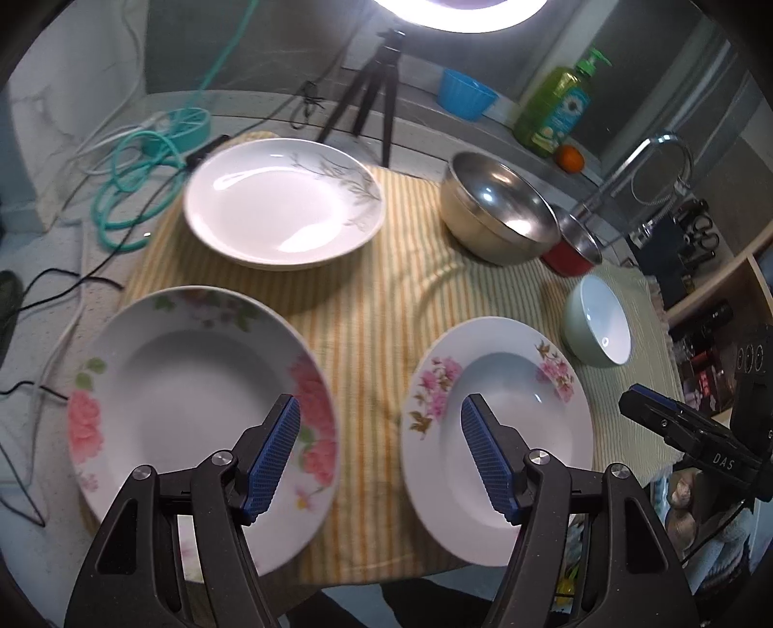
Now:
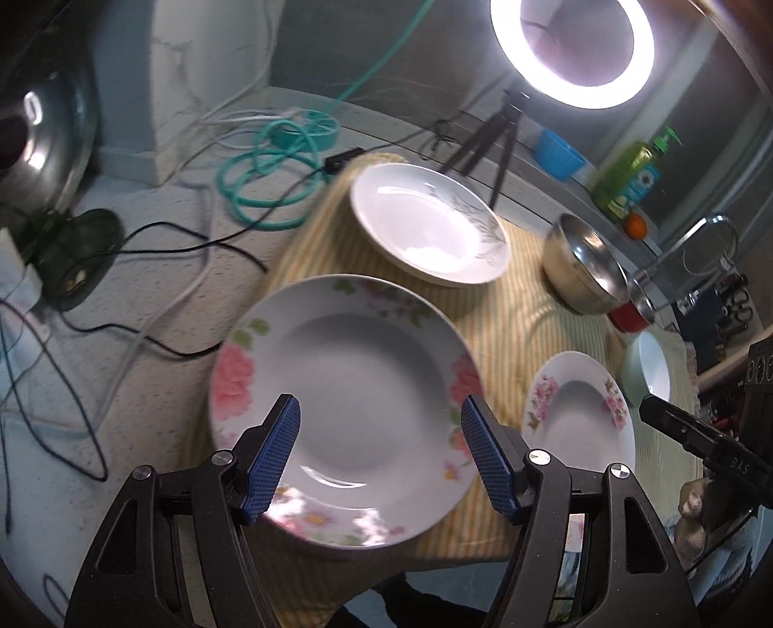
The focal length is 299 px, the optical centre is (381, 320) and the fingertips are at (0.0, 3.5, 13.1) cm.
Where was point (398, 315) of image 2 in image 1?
[223, 322]
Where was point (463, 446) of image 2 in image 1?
[317, 467]
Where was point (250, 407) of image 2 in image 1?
[103, 446]
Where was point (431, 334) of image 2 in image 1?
[262, 336]
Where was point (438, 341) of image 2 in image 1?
[271, 344]
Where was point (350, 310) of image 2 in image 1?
[174, 327]
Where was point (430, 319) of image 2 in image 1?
[257, 320]
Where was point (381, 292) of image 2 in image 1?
[201, 301]
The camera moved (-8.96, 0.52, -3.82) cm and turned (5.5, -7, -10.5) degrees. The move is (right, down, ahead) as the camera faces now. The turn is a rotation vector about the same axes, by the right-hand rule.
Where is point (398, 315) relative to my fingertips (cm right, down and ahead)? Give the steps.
Same point in image 1: (223, 322)
Lens distortion: too large to triangulate
Estimated depth ≈ 21.6 cm
Right of the camera = (x - centre x) × depth / focal length = (398 - 381) × 21.6 / 299 = 1.2 cm
Down from the camera = (y - centre y) × depth / focal length = (315 - 320) × 21.6 / 299 = -0.4 cm
From the fingertips = (right, down, depth) - fingertips = (1.2, -0.4, 21.6) - (0.0, 3.5, 13.1) = (1.2, -3.9, 8.5) cm
Would closing now pinch that exact spot? no
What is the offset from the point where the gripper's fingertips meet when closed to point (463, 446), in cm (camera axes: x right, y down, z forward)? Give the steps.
Same point in image 1: (317, 467)
Lens distortion: too large to triangulate
Estimated depth ≈ 18.1 cm
Right of the camera ≈ 5.5 cm
Down from the camera ≈ 8.4 cm
From the fingertips = (right, down, depth) - fingertips = (5.5, 8.4, 18.1) - (0.0, 3.5, 13.1) = (5.5, 4.9, 5.0) cm
Would closing now pinch that exact spot? no
